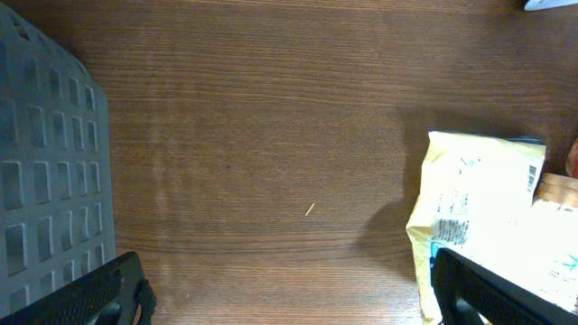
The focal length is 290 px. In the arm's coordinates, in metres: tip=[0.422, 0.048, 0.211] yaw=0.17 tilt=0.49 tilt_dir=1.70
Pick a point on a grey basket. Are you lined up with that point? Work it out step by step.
Grey basket: at (57, 230)
Going straight down, the gripper lands at: (284, 201)
Error right in the picture ~ -0.170 m
Error up in the picture ~ -0.014 m
Picture right, in the arm's axes = (cos(yaw), sin(yaw)) = (cos(0.17), sin(0.17)) = (0.986, 0.169)
Picture up, in the arm's axes = (-sin(yaw), cos(yaw)) = (-0.169, 0.986)
Move = error right * picture right + error up * picture up = -0.170 * (0.986, 0.169) + (-0.014) * (-0.169, 0.986) = (-0.165, -0.043) m
Target = tip + move = (0.422, 0.048) + (-0.165, -0.043) = (0.257, 0.005) m
Distance to move = sqrt((-0.165)**2 + (-0.043)**2) = 0.171 m
Lined up (within 0.02 m)? 0.171 >= 0.02, so no
